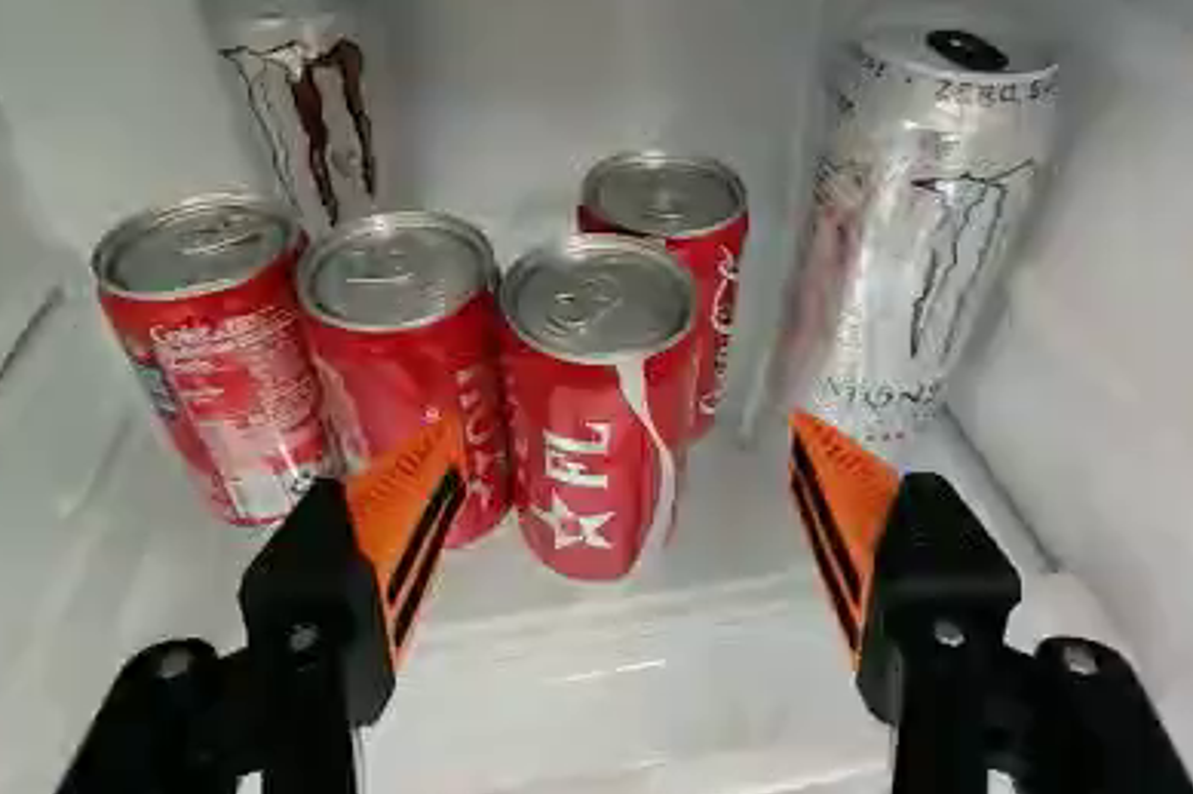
range to the tall silver can near [936, 102] = 19.3 centimetres.
the red can near [602, 354] length estimate = 10.8 centimetres.
Euclidean the tall silver can near [936, 102]–the red can near [602, 354] = 11.0 centimetres.
breadth of the red can near [602, 354] = 5.0 centimetres.
